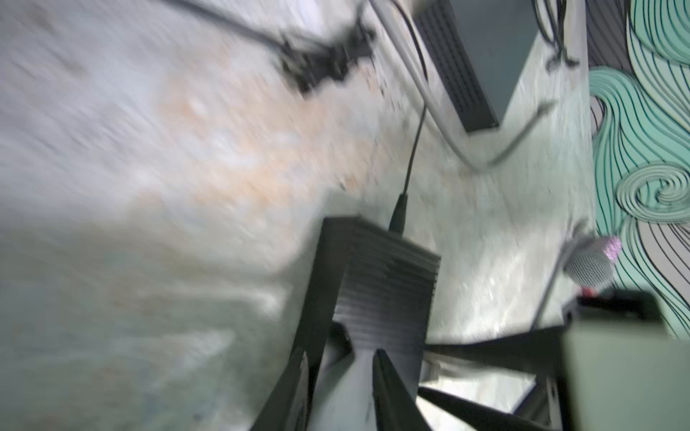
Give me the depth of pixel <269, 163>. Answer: ~11.0 cm
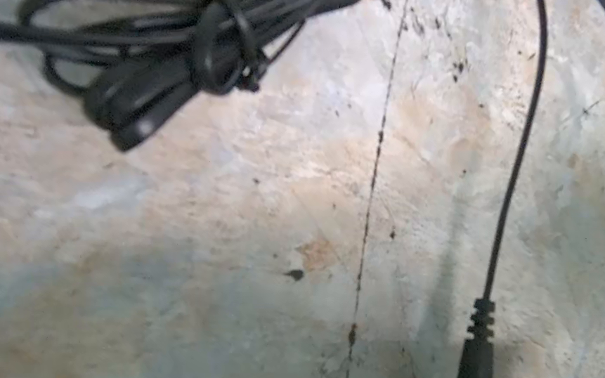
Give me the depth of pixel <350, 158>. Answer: ~11.2 cm
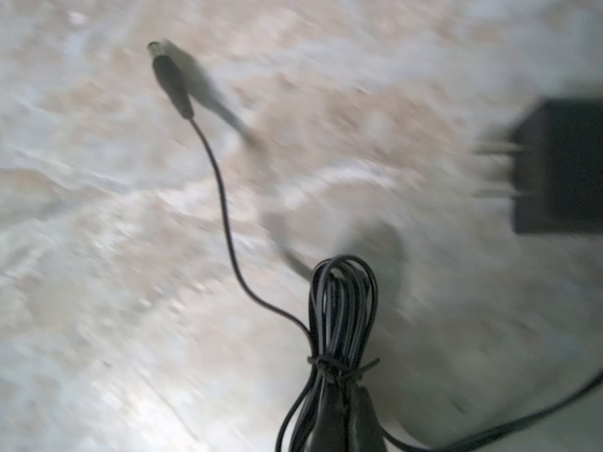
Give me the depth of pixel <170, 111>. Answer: ~13.7 cm
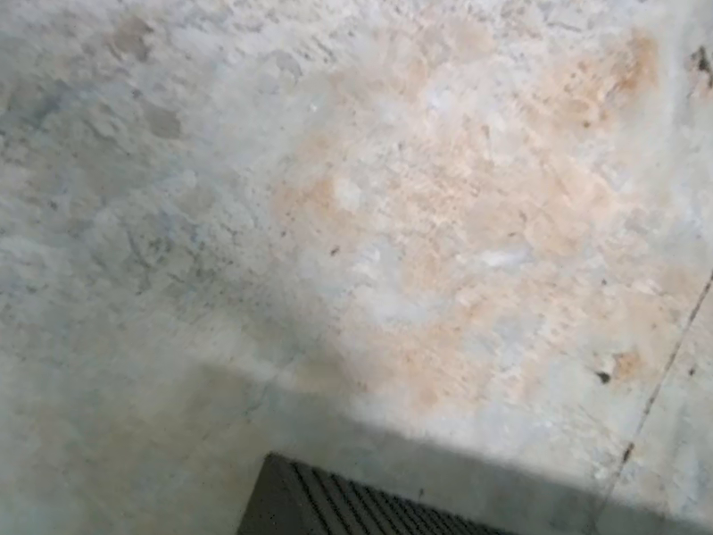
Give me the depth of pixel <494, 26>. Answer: ~11.8 cm
